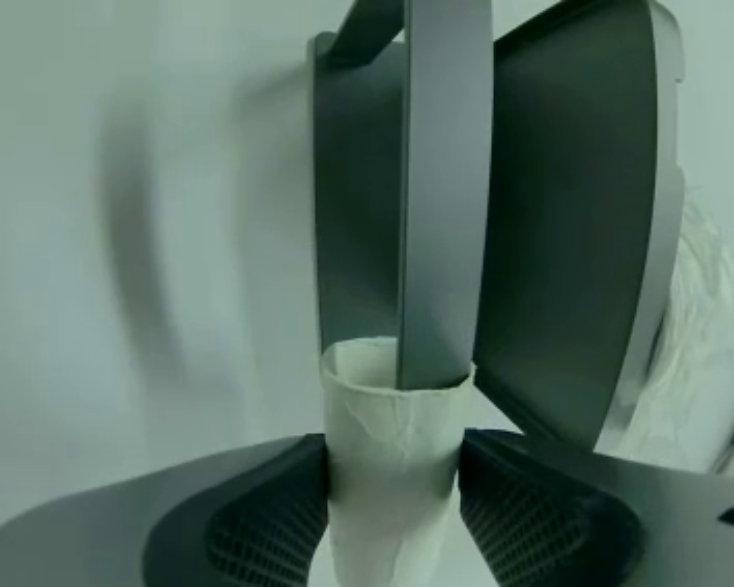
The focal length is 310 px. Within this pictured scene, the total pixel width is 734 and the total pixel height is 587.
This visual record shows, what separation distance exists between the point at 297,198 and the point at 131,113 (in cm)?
7.9

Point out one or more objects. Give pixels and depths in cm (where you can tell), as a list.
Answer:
- core (392,478): 7.5 cm
- cover plate (579,210)

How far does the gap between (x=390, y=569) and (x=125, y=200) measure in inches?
6.59

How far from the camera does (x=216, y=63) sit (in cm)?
10.4

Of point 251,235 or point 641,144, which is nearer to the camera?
point 641,144

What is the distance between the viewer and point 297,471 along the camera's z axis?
71mm

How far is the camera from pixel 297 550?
7.3 cm

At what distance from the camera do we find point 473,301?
6.6 centimetres

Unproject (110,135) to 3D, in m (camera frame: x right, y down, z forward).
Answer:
(-0.105, -0.063, 0.100)

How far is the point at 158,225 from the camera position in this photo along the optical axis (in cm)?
11.5

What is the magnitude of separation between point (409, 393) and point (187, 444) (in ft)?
0.453

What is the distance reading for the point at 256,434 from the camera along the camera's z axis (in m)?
0.152

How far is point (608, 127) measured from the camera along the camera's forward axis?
0.246 feet

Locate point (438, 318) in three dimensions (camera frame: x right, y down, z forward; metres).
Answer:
(0.015, 0.005, 0.066)

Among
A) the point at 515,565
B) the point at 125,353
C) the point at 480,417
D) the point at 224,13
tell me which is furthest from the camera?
the point at 480,417

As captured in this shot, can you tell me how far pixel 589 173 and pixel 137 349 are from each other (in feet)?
0.634

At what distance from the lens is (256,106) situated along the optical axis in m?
0.113
